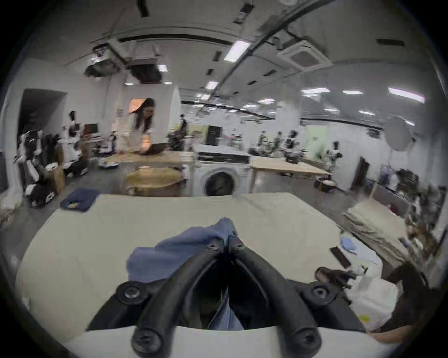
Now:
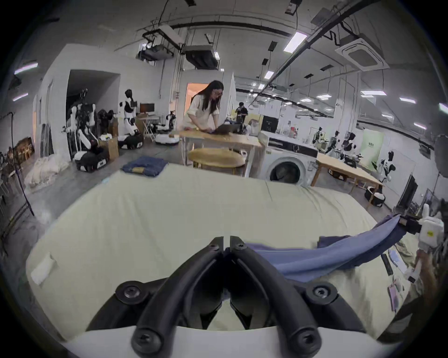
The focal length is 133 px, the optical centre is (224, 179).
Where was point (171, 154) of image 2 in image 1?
[114, 178]
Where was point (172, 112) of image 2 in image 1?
[114, 132]
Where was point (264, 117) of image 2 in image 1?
[209, 126]
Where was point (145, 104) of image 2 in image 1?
[90, 125]
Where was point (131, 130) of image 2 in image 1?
[75, 156]
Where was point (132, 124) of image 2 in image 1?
[76, 148]
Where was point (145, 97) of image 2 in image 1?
[90, 116]
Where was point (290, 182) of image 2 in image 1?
[226, 192]
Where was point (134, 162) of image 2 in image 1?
[70, 197]
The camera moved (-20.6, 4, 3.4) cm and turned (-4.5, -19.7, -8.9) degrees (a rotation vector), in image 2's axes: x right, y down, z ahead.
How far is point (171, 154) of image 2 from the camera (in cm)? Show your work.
Match in image 1: (114, 178)
Lens distortion: too large to triangulate
Depth by eye: about 284.6 cm
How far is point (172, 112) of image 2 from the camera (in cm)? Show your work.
Match in image 1: (114, 132)
Lens distortion: too large to triangulate
Depth by eye: about 315.3 cm
